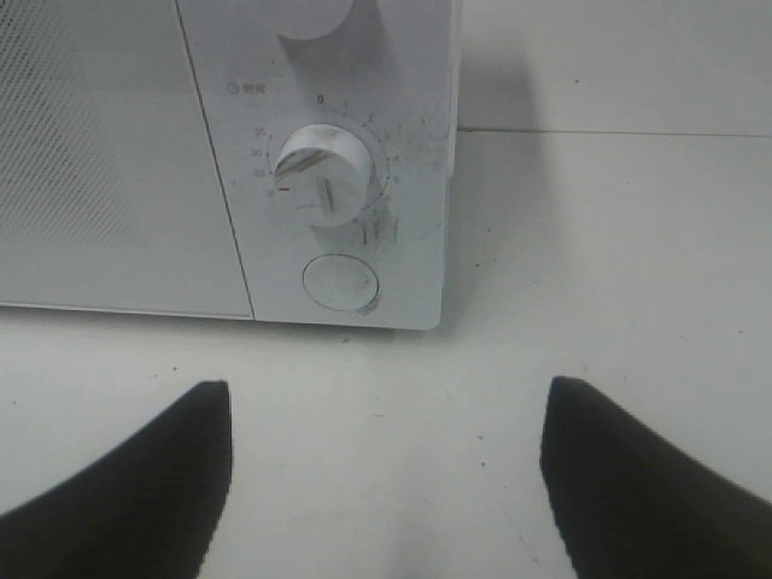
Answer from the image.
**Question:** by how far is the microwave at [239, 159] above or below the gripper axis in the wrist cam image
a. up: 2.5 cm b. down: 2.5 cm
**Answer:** a

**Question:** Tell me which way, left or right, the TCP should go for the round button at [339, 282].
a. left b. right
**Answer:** a

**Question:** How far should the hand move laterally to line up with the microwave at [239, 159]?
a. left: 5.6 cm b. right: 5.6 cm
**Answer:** a

